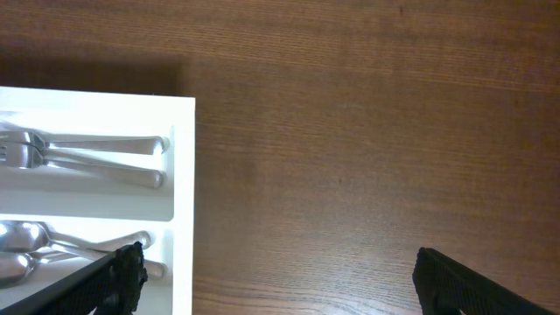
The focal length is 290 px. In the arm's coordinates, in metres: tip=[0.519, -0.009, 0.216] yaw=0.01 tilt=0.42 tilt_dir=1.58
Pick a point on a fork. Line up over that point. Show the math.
Fork: pixel (20, 156)
Going straight down, the gripper lands at: (278, 187)
Gap right in the image: about -0.271 m
Gap up in the image: about 0.033 m
Image right, in the arm's axes = (cos(yaw), sin(yaw)) = (cos(0.01), sin(0.01)) = (1.000, 0.010)
Image up, in the arm's axes = (-sin(yaw), cos(yaw)) = (-0.010, 1.000)
Move = gap right * image right + gap up * image up = -0.271 * (1.000, 0.010) + 0.033 * (-0.010, 1.000) = (-0.271, 0.030) m
Goal = tip + move = (0.519, -0.009) + (-0.271, 0.030) = (0.248, 0.021) m
Distance to move = sqrt((-0.271)^2 + 0.030^2) = 0.273 m
Already lined up (within 0.02 m)? 0.273 >= 0.02, so no
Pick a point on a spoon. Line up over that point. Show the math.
Spoon: pixel (24, 237)
Going straight down, the gripper lands at: (278, 187)
Gap right in the image: about -0.271 m
Gap up in the image: about -0.053 m
Image right, in the arm's axes = (cos(yaw), sin(yaw)) = (cos(0.01), sin(0.01)) = (1.000, 0.010)
Image up, in the arm's axes = (-sin(yaw), cos(yaw)) = (-0.010, 1.000)
Move = gap right * image right + gap up * image up = -0.271 * (1.000, 0.010) + (-0.053) * (-0.010, 1.000) = (-0.270, -0.056) m
Goal = tip + move = (0.519, -0.009) + (-0.270, -0.056) = (0.249, -0.065) m
Distance to move = sqrt((-0.270)^2 + (-0.056)^2) = 0.276 m
Already lined up (within 0.02 m)? 0.276 >= 0.02, so no
